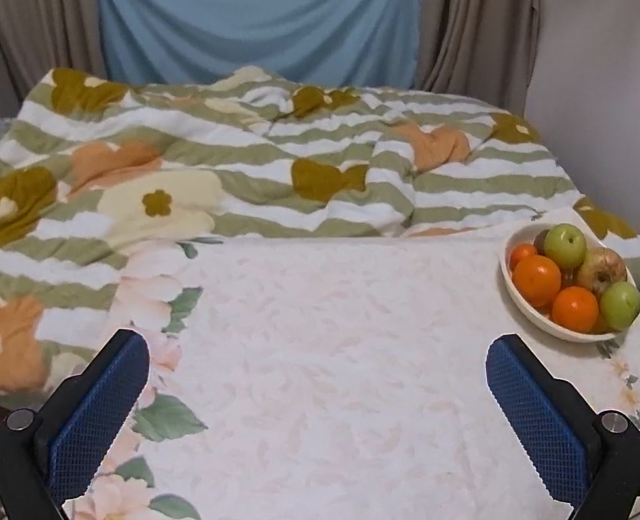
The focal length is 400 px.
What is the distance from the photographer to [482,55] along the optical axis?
1.36 metres

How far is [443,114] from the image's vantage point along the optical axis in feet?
3.96

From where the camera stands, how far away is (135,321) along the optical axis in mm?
403

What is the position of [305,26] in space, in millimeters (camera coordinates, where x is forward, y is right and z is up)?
(1395, -57, 913)

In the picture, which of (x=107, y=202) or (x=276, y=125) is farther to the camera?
(x=276, y=125)

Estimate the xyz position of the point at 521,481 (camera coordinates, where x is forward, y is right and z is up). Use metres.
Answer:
(0.286, 0.176, -0.201)

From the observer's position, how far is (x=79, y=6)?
1060 mm

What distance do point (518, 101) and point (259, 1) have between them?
1101 mm

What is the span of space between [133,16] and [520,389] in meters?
1.74

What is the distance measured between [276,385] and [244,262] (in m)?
0.17

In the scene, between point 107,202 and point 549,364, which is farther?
point 107,202

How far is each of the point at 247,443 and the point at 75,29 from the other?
1.53 meters

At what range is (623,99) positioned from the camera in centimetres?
83.0

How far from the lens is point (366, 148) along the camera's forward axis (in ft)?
3.27

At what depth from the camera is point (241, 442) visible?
1.052 feet

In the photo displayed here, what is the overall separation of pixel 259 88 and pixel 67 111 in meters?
0.61

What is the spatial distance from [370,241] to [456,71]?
4.020 feet

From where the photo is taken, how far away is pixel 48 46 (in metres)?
1.10

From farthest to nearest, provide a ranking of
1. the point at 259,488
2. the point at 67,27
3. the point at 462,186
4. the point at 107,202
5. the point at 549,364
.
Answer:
the point at 67,27, the point at 462,186, the point at 107,202, the point at 549,364, the point at 259,488

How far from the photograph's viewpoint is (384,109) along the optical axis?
1164 mm

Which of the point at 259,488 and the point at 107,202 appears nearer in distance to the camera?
the point at 259,488

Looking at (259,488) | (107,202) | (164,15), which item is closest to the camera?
(259,488)

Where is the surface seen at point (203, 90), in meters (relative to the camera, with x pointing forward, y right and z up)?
(1.236, -0.397, 0.566)
